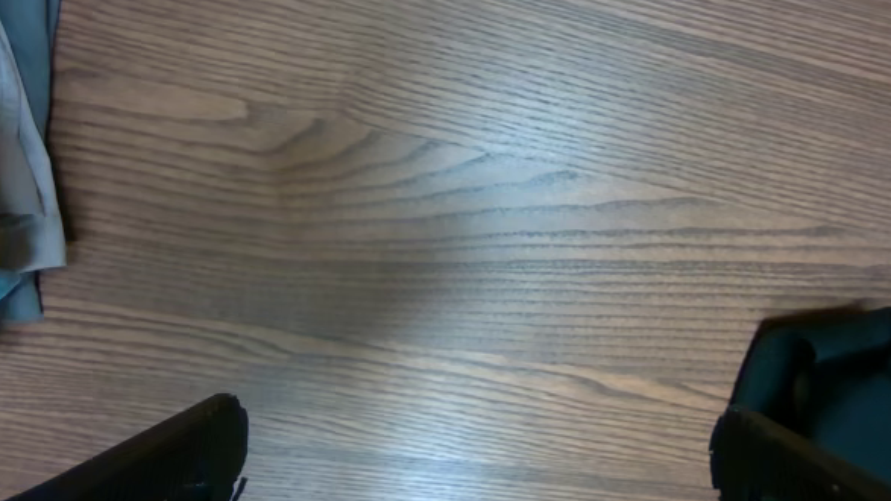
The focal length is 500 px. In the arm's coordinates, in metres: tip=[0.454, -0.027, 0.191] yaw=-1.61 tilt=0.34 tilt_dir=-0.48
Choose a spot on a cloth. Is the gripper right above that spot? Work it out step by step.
Cloth: at (31, 246)
Where the gripper would land: (431, 257)
Gap right in the picture ≈ -0.193 m
Gap up in the picture ≈ 0.012 m
Picture right, in the arm's axes = (cos(yaw), sin(yaw)) = (cos(-1.61), sin(-1.61)) = (-0.039, -0.999)
Picture up, in the arm's axes = (-sin(yaw), cos(yaw)) = (0.999, -0.039)
Move = gap right * picture right + gap up * picture up = -0.193 * (-0.039, -0.999) + 0.012 * (0.999, -0.039) = (0.020, 0.192) m
Target = tip + move = (0.454, -0.027) + (0.020, 0.192) = (0.474, 0.165) m
Length of the move = sqrt(0.020^2 + 0.192^2) = 0.193 m
Lined up (within 0.02 m)? 0.193 >= 0.02, so no
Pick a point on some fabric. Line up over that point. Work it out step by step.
Fabric: at (856, 378)
Where the gripper would land: (431, 257)
Gap right in the picture ≈ 0.256 m
Gap up in the picture ≈ -0.072 m
Picture right, in the arm's axes = (cos(yaw), sin(yaw)) = (cos(-1.61), sin(-1.61)) = (-0.039, -0.999)
Picture up, in the arm's axes = (-sin(yaw), cos(yaw)) = (0.999, -0.039)
Move = gap right * picture right + gap up * picture up = 0.256 * (-0.039, -0.999) + (-0.072) * (0.999, -0.039) = (-0.082, -0.253) m
Target = tip + move = (0.454, -0.027) + (-0.082, -0.253) = (0.372, -0.280) m
Length of the move = sqrt((-0.082)^2 + (-0.253)^2) = 0.266 m
Lined up already (within 0.02 m)? 0.266 >= 0.02, so no
